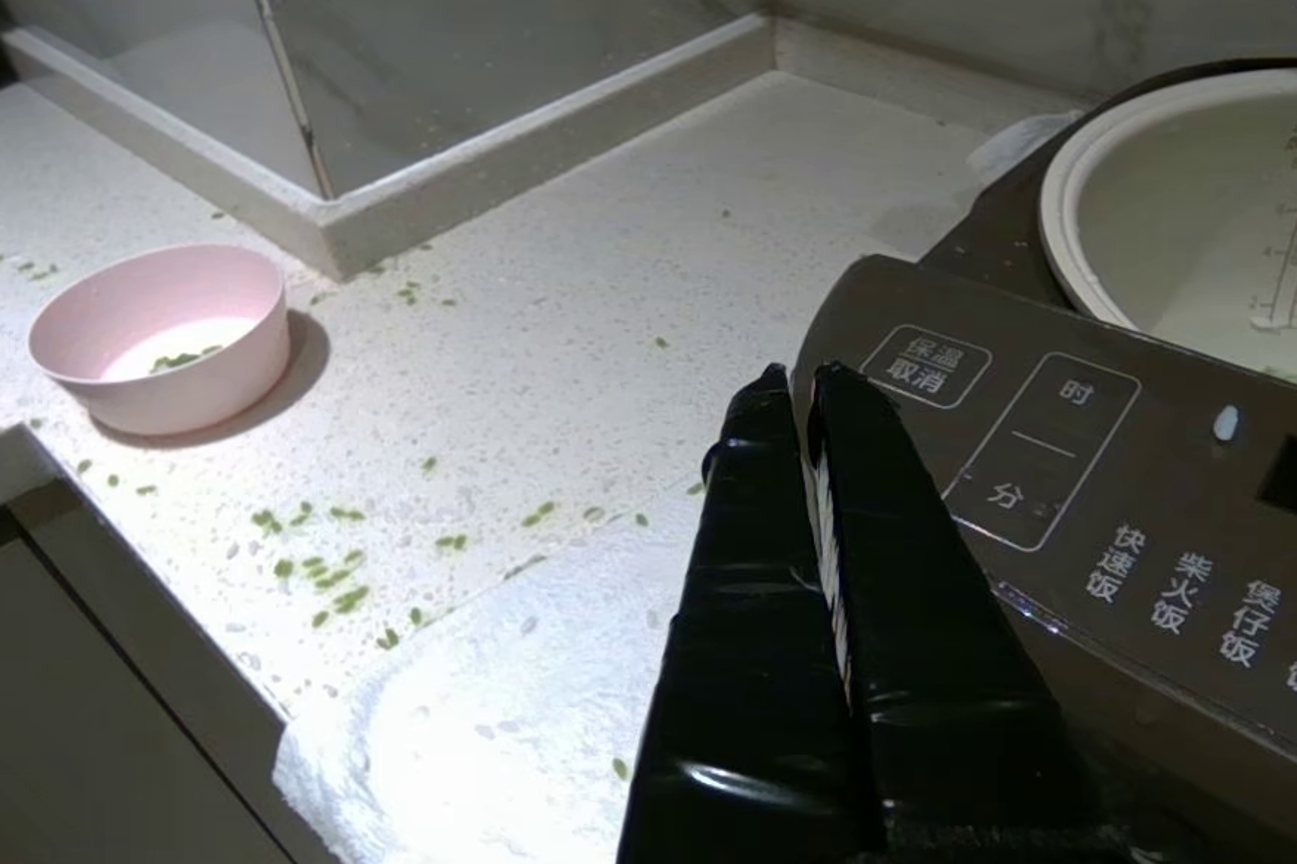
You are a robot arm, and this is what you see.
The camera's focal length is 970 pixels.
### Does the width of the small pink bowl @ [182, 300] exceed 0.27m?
No.

